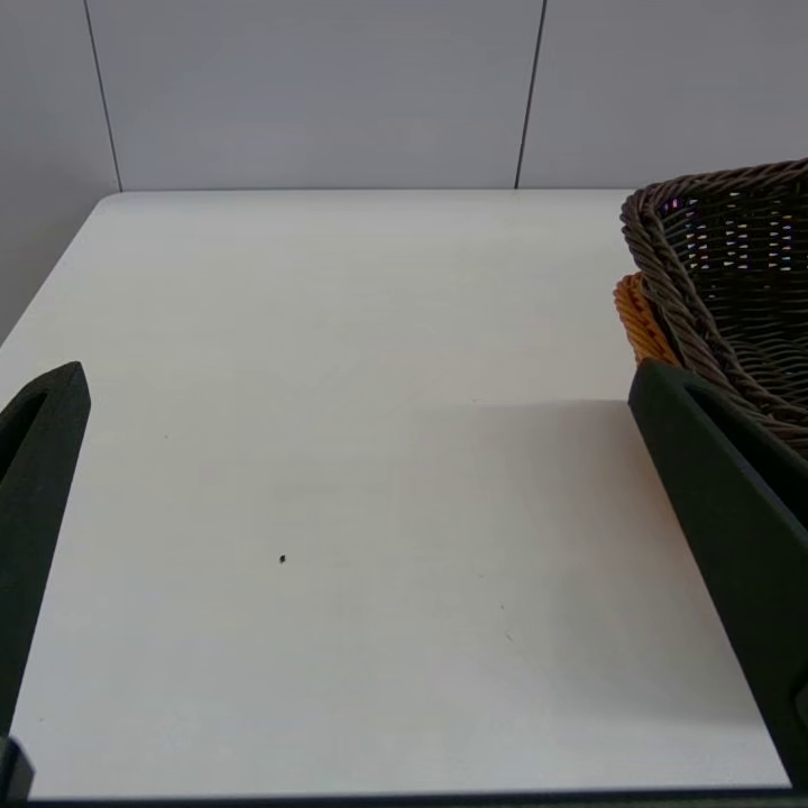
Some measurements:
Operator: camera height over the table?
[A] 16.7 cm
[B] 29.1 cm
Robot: [B]
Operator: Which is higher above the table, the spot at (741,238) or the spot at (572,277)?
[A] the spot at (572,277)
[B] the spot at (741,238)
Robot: [B]
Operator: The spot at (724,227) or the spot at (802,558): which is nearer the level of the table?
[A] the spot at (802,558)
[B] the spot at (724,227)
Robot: [B]
